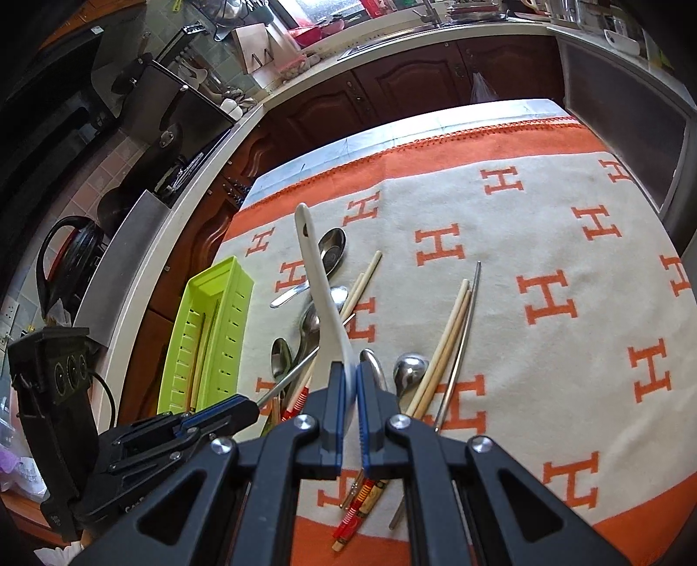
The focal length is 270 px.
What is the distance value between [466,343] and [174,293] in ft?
1.792

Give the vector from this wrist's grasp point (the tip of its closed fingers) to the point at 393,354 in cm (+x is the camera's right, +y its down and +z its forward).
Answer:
(3.4, 0.8, 8.3)

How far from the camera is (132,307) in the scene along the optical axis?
1.202 feet

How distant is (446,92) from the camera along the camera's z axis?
0.652m

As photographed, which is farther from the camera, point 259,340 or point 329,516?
point 259,340

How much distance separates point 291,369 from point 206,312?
214mm

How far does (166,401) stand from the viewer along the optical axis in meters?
0.271

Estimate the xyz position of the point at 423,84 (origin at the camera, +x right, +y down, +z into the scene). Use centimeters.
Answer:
(24.5, -71.9, 64.7)

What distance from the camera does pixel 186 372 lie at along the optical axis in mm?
314

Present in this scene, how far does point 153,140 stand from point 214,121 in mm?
305

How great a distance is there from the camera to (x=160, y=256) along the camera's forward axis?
0.430 m

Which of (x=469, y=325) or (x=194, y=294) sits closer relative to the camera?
(x=469, y=325)

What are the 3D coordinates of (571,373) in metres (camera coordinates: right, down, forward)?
(0.159, 0.053, 0.137)

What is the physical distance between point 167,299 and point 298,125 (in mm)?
786

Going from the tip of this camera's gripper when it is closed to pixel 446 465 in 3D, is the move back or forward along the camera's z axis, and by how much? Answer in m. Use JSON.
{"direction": "back", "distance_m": 0.071}

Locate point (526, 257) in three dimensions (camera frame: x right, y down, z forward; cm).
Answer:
(15.4, -3.7, 19.4)

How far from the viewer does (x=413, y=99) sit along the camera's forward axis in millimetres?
704

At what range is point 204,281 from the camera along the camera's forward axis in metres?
0.362

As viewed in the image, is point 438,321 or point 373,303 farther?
point 373,303

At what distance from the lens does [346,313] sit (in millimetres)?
249

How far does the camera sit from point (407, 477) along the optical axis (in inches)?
2.54

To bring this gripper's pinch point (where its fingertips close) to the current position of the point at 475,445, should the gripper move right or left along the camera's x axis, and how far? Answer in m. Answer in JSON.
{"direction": "right", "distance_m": 0.037}

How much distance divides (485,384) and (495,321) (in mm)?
50

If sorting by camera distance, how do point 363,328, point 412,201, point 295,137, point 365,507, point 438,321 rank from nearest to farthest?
point 365,507
point 438,321
point 363,328
point 412,201
point 295,137

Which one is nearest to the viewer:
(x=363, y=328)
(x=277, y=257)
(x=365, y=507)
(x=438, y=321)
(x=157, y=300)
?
(x=365, y=507)

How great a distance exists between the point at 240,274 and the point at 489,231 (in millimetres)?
295

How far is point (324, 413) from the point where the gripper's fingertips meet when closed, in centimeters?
4.6
